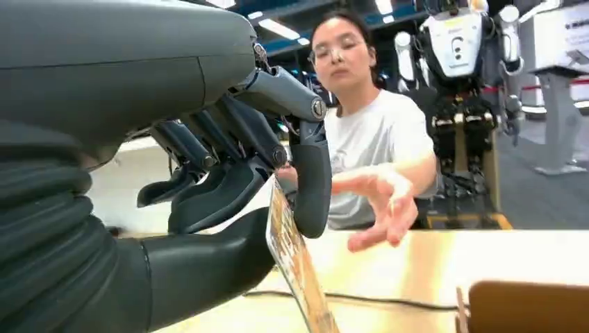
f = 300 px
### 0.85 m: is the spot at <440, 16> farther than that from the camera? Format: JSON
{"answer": true}

